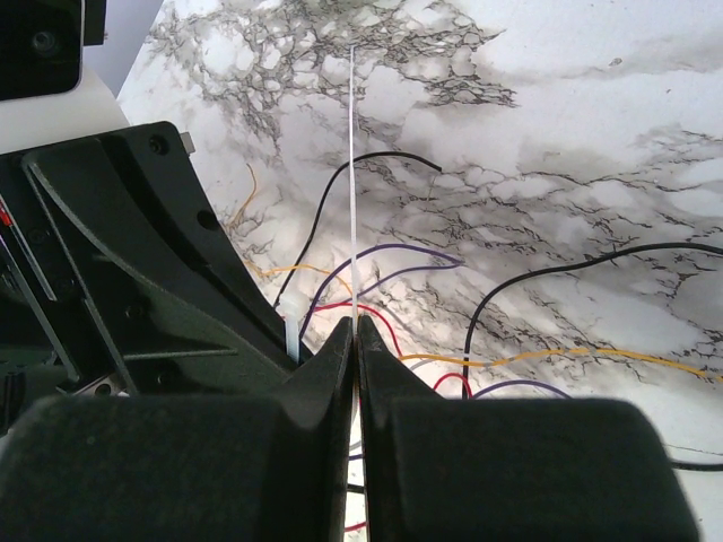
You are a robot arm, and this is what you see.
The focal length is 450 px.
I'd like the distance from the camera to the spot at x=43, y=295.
Roughly 146 millimetres.

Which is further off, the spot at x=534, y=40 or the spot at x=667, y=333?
The spot at x=534, y=40.

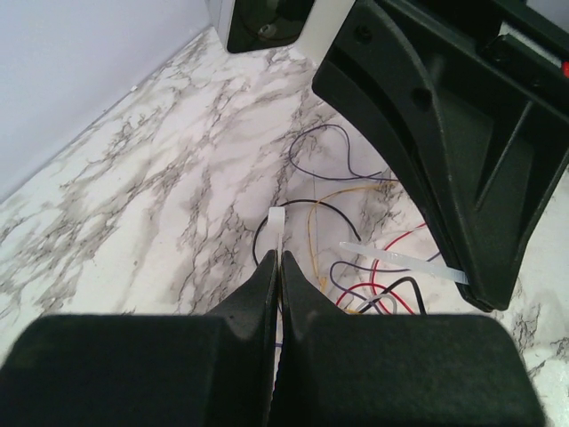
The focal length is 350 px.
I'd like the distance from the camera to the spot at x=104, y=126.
Roughly 574 millimetres.

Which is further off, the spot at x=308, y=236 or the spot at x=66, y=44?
The spot at x=66, y=44.

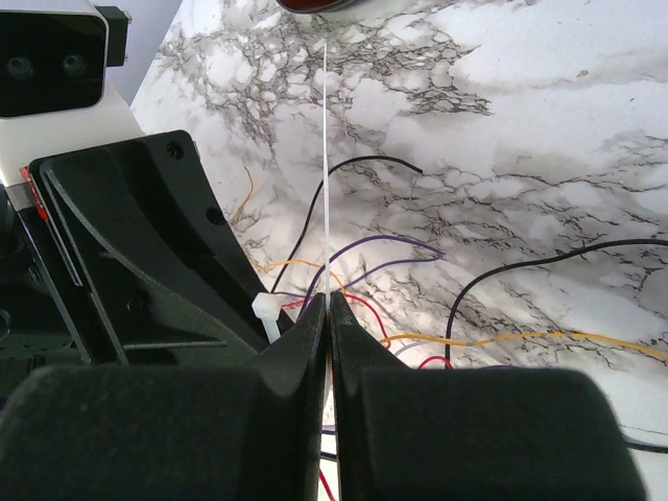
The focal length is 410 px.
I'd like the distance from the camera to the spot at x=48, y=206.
Roughly 137 millimetres.

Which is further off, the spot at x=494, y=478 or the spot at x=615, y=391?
The spot at x=615, y=391.

